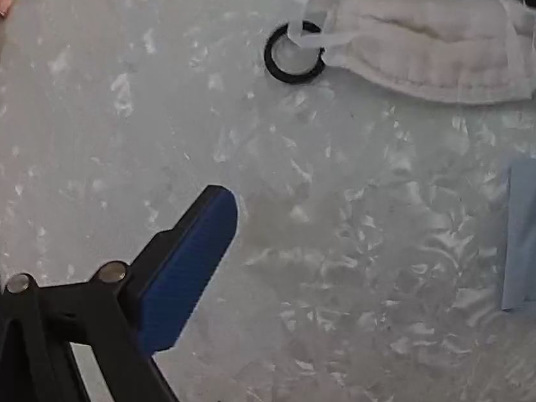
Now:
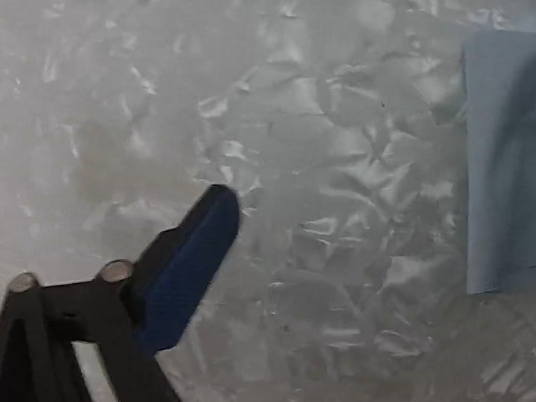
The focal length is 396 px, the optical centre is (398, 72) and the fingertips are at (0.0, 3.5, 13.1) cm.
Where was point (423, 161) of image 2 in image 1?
[481, 234]
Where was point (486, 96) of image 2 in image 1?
[521, 197]
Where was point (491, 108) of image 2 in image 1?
[523, 204]
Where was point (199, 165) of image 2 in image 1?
[342, 228]
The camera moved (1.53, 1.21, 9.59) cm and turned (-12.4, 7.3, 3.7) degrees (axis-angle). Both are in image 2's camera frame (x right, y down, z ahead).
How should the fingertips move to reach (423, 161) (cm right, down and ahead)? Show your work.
Same point in image 1: (481, 234)
Lens distortion: too large to triangulate
Depth by eye ≈ 13.2 cm
Right of the camera = (x - centre x) × depth / focal length = (423 - 398) × 13.2 / 396 = 0.8 cm
Down from the camera = (y - centre y) × depth / focal length = (161 - 72) × 13.2 / 396 = 3.0 cm
Offset = (right, down, depth) - fingertips = (0.8, 3.0, 13.2) - (0.0, 3.5, 13.1) = (0.8, -0.5, 0.1) cm
Is that point where the fingertips would close? yes
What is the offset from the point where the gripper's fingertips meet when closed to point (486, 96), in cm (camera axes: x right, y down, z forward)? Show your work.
Same point in image 1: (521, 197)
Lens distortion: too large to triangulate
Depth by eye ≈ 13.4 cm
Right of the camera = (x - centre x) × depth / focal length = (486 - 398) × 13.4 / 396 = 3.0 cm
Down from the camera = (y - centre y) × depth / focal length = (96 - 72) × 13.4 / 396 = 0.8 cm
Offset = (right, down, depth) - fingertips = (3.0, 0.8, 13.4) - (0.0, 3.5, 13.1) = (3.0, -2.7, 0.3) cm
Is that point where the fingertips would close? no
